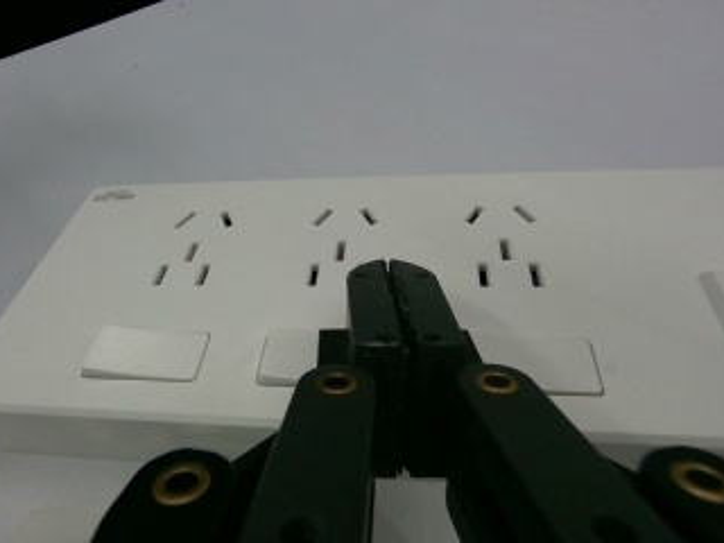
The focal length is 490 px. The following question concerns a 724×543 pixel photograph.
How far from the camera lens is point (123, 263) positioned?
14.0 cm

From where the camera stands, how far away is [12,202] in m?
0.209

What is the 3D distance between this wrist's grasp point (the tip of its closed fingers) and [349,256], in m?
0.025

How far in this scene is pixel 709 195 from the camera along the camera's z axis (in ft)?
0.449

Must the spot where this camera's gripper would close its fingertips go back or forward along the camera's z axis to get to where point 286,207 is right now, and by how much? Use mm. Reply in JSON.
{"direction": "forward", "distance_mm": 38}

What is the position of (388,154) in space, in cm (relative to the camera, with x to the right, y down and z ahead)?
(1.1, -4.9, 20.7)

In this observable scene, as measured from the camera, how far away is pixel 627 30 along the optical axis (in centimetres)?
26.6

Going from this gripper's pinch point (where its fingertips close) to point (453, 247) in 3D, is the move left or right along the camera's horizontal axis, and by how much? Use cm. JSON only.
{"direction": "right", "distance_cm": 1.9}

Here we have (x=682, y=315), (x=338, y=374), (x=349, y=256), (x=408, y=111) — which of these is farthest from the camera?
(x=408, y=111)

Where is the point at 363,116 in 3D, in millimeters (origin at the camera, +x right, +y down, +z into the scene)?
(0, -73, 230)

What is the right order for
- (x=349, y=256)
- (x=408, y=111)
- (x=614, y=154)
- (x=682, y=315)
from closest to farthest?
(x=682, y=315)
(x=349, y=256)
(x=614, y=154)
(x=408, y=111)

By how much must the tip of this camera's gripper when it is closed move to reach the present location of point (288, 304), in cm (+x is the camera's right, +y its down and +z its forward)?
(-2.3, 0.2, 1.1)

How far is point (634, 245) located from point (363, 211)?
0.072m

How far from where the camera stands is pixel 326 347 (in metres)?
0.085

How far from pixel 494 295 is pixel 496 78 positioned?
164 mm

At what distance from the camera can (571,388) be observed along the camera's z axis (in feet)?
0.332

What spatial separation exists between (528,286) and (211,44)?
276 mm

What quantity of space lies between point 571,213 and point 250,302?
0.295 ft

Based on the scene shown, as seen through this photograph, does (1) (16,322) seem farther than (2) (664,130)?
No

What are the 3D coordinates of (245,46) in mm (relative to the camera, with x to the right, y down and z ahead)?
(-72, -139, 300)

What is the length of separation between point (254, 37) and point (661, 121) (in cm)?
23.5

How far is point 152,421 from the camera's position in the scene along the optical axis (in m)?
0.107

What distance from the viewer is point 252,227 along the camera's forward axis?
145 mm

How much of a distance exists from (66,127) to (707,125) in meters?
0.298

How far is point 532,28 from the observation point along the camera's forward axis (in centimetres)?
27.9

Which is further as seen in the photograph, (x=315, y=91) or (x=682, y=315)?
(x=315, y=91)

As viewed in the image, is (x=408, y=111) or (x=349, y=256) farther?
(x=408, y=111)
